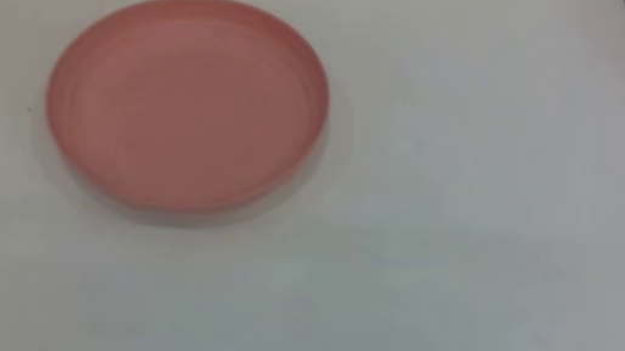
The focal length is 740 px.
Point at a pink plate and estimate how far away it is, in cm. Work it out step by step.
Pixel: (188, 103)
Endpoints: (45, 105), (328, 105)
Apparent size = 328 - 45 = 283 px
Real size ~ 20.3 cm
Distance = focal length * real size / apparent size = 740 * 20.3 / 283 = 53.1 cm
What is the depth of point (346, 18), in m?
0.61
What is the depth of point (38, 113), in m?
0.55
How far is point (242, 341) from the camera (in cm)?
46.2
